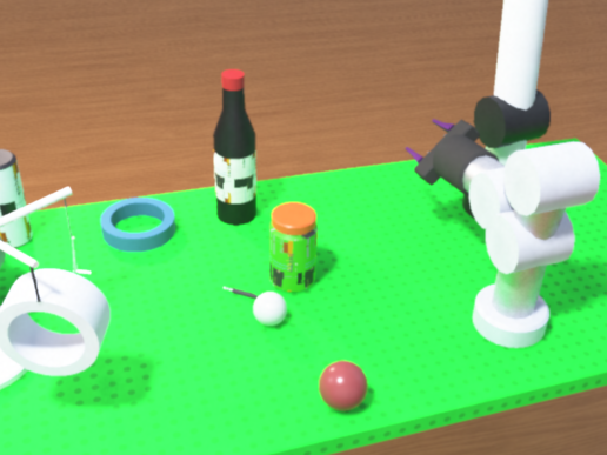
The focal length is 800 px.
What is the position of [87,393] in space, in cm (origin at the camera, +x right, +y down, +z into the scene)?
(-24.7, 19.1, 93.6)

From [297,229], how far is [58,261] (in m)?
0.348

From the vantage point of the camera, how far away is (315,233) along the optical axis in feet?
3.434

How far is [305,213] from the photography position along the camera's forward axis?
104.6 cm

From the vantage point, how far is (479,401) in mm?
938

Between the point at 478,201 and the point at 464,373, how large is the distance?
215mm

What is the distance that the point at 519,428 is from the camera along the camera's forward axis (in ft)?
5.880

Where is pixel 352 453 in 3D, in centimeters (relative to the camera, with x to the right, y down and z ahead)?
(10.6, 48.9, 172.9)

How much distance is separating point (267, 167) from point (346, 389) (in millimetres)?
1826

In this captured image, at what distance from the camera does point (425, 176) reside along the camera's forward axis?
3.672ft

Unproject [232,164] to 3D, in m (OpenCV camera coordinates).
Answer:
(-0.100, -0.090, 1.147)

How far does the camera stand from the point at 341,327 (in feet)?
3.396

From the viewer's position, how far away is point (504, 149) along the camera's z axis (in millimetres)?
1172

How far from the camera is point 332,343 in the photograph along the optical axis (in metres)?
1.010

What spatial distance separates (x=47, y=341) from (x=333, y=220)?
1.631ft

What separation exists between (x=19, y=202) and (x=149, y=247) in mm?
182

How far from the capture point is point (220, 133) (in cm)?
113.1
